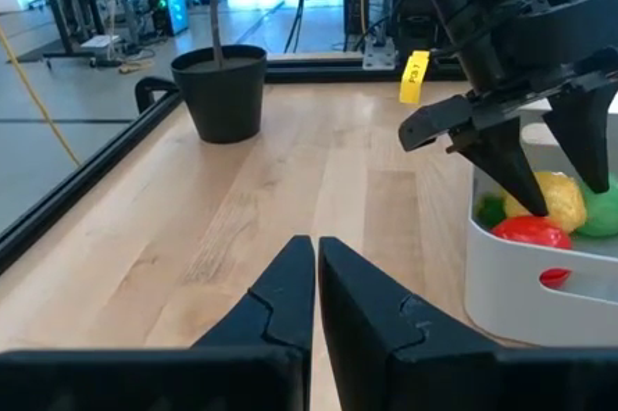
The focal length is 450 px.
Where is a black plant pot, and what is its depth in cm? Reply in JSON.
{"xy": [220, 89], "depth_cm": 51.5}
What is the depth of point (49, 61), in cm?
458.8
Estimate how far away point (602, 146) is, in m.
0.315
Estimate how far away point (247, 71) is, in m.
0.515
